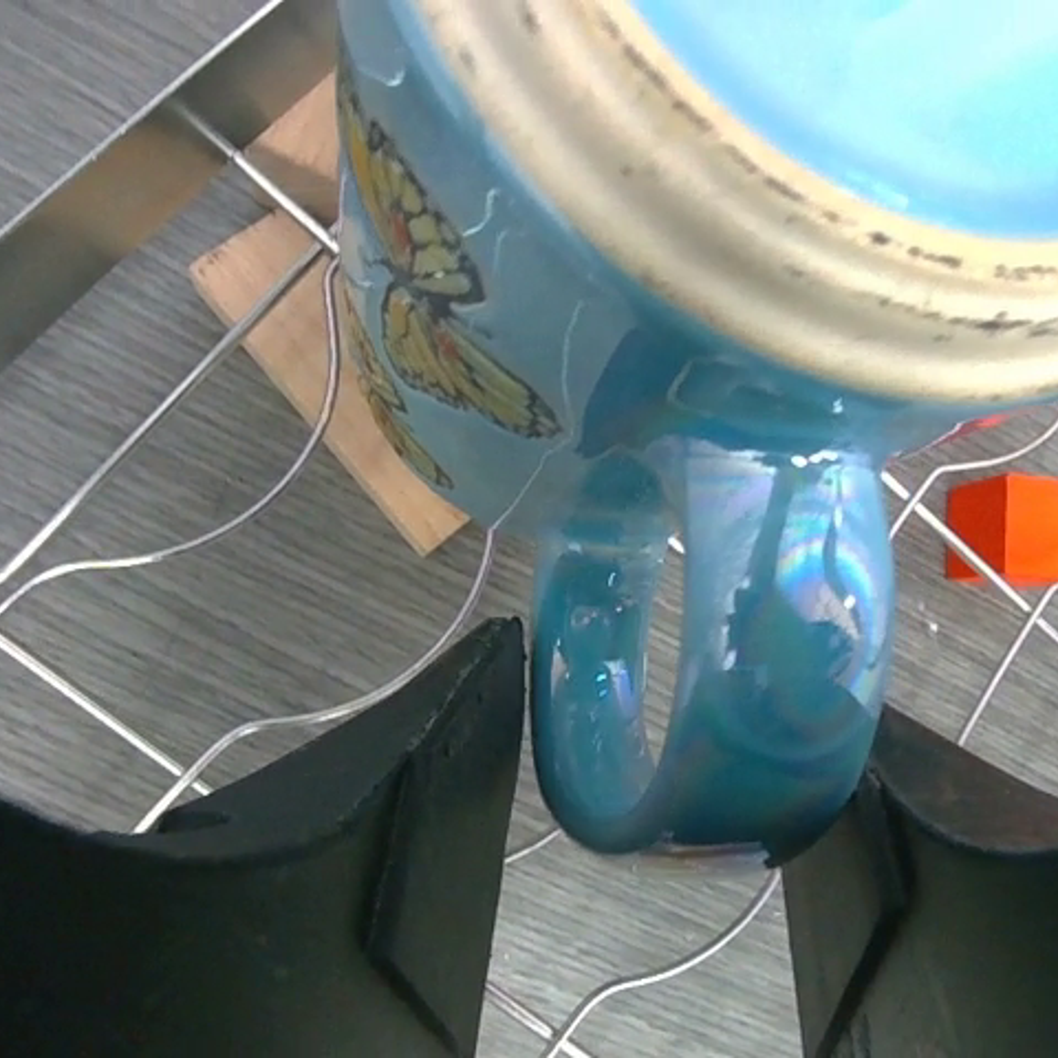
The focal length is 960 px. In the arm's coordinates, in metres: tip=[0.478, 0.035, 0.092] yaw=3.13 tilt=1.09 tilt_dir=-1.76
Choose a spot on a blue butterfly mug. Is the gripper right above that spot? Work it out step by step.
Blue butterfly mug: at (869, 133)
Where the gripper would land: (641, 649)
Offset right in the image ~ -0.014 m (measured in the arm's xy plane; from this camera angle, the point appears right of the landing spot)
Offset up in the image ~ 0.028 m
Image right, in the arm's axes = (cos(yaw), sin(yaw)) = (cos(3.13), sin(3.13)) = (-1.000, 0.012)
Image up, in the arm's axes = (-sin(yaw), cos(yaw)) = (-0.012, -1.000)
Move = offset right * image right + offset up * image up = -0.014 * (-1.000, 0.012) + 0.028 * (-0.012, -1.000) = (0.014, -0.028) m
Target = tip + move = (0.478, 0.035) + (0.014, -0.028) = (0.492, 0.007) m
Length of the move = sqrt(0.014**2 + (-0.028)**2) = 0.031 m
Lined up (within 0.02 m)? 0.031 >= 0.02, so no
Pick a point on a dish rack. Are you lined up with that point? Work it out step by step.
Dish rack: at (9, 309)
Where the gripper would land: (641, 649)
Offset right in the image ~ -0.096 m
Offset up in the image ~ 0.049 m
Image right, in the arm's axes = (cos(yaw), sin(yaw)) = (cos(3.13), sin(3.13)) = (-1.000, 0.012)
Image up, in the arm's axes = (-sin(yaw), cos(yaw)) = (-0.012, -1.000)
Move = offset right * image right + offset up * image up = -0.096 * (-1.000, 0.012) + 0.049 * (-0.012, -1.000) = (0.095, -0.050) m
Target = tip + move = (0.478, 0.035) + (0.095, -0.050) = (0.573, -0.015) m
Length of the move = sqrt(0.095**2 + (-0.050)**2) = 0.107 m
Lined up (within 0.02 m)? 0.107 >= 0.02, so no
